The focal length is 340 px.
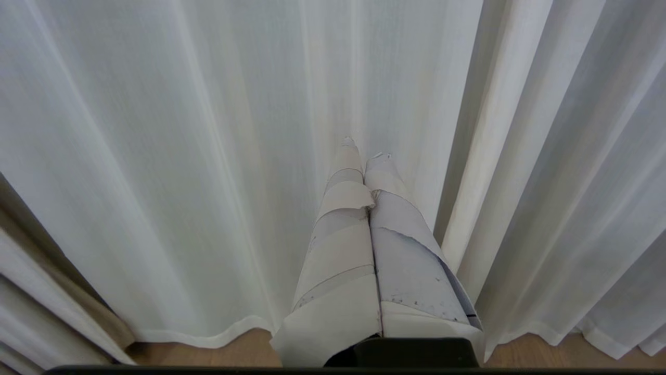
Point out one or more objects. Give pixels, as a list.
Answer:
- scalloped hem [208,338]

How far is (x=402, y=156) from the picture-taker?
2.049 ft

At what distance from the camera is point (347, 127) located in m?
0.583
